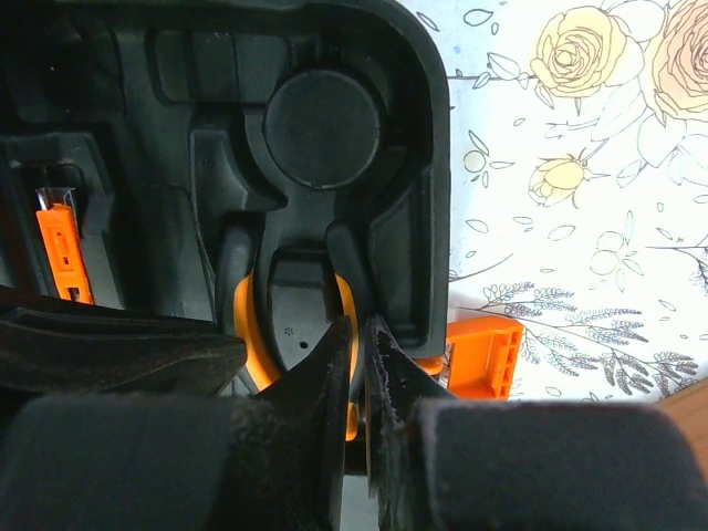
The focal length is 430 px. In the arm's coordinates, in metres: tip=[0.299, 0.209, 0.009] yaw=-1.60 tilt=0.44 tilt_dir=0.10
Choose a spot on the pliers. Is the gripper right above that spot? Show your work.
Pliers: at (246, 321)
Spot straight below the gripper: (359, 298)
Error right in the picture ≈ -0.038 m
Error up in the picture ≈ 0.001 m
Picture right, in the arm's axes = (cos(yaw), sin(yaw)) = (cos(-1.60), sin(-1.60)) = (-0.029, -1.000)
Picture up, in the arm's axes = (-sin(yaw), cos(yaw)) = (1.000, -0.029)
Move = error right * picture right + error up * picture up = -0.038 * (-0.029, -1.000) + 0.001 * (1.000, -0.029) = (0.002, 0.038) m
Target = tip + move = (0.299, 0.209) + (0.002, 0.038) = (0.301, 0.247) m
Distance to move = sqrt(0.002^2 + 0.038^2) = 0.038 m
Lined up (within 0.02 m)? 0.038 >= 0.02, so no
